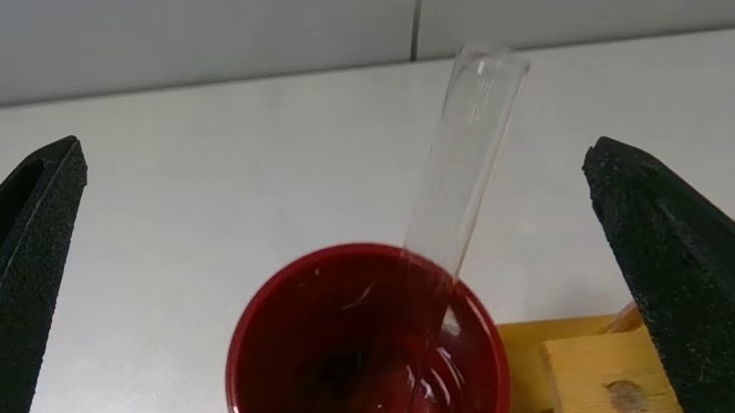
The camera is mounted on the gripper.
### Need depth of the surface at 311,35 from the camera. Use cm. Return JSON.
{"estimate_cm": 33.6}

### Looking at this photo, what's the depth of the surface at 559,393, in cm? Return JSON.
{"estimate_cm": 19.1}

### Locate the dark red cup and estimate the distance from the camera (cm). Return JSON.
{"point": [369, 383], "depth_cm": 26.1}

